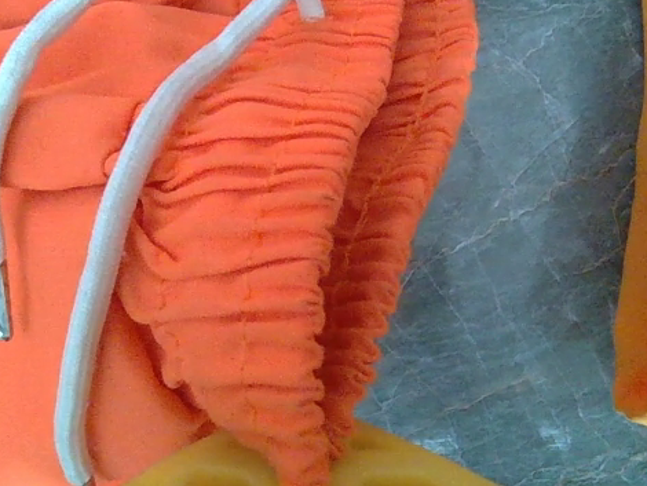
(1) Which would the camera see as farther away: pixel (204, 342) or pixel (510, 84)?
Solution: Pixel (510, 84) lies farther out.
(2) delta depth pixel (607, 243) vs pixel (274, 95)?
Solution: 8.1 centimeters farther.
(3) Tell me how far into the scene pixel (197, 357) sits, measured from the camera.
Solution: About 7.7 centimeters.
(4) How much farther than pixel (306, 22) is pixel (610, 258) from the camera?
Solution: My estimate is 7.1 centimeters.
